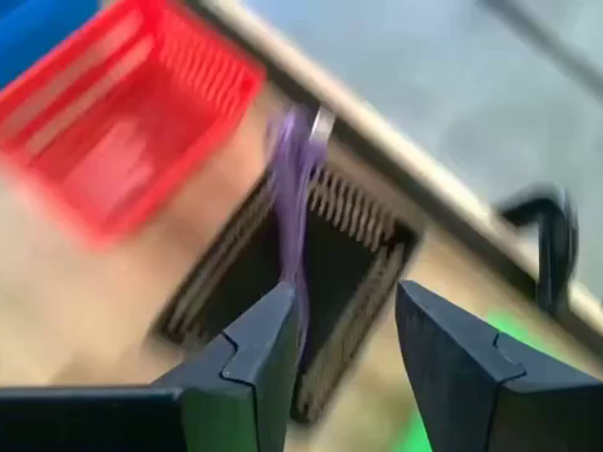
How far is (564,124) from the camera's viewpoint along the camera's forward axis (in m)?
1.383

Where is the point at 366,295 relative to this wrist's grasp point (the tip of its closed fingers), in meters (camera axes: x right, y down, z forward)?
(0.032, 0.031, 0.177)

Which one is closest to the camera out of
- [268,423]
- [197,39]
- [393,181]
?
[268,423]

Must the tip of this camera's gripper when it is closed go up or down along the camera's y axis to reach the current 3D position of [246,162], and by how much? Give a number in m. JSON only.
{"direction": "up", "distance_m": 0.068}

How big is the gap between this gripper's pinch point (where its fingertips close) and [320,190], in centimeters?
18.6

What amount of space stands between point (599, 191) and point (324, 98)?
143.1 centimetres

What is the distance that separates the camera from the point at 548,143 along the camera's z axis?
53.37 inches

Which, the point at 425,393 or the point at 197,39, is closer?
the point at 425,393

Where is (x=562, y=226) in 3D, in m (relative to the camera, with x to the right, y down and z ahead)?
(0.199, 0.000, 0.302)

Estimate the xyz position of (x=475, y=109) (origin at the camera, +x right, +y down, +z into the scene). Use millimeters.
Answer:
(585, -390, 1342)

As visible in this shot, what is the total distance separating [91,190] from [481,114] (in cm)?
133.5

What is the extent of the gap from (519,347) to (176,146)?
0.293 metres

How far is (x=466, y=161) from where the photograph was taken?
1289 millimetres

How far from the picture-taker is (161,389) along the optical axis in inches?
1.42

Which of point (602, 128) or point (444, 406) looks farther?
point (602, 128)

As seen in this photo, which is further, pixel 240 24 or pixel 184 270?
pixel 240 24

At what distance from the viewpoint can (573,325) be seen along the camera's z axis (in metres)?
0.314

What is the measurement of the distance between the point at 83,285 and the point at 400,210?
228 millimetres

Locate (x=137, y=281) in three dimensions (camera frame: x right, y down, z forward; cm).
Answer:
(-11.6, 4.0, 29.1)

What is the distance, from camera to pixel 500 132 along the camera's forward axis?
1.337 metres

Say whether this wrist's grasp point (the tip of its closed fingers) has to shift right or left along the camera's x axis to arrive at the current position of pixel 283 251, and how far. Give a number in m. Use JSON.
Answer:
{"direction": "left", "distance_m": 0.026}

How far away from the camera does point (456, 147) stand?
1.297 m

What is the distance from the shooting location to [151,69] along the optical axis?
320mm

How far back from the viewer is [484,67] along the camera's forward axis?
1.389m

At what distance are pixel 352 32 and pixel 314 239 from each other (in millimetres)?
1249

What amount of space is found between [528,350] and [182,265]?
262 mm

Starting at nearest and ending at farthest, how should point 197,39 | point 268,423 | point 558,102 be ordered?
point 268,423, point 197,39, point 558,102
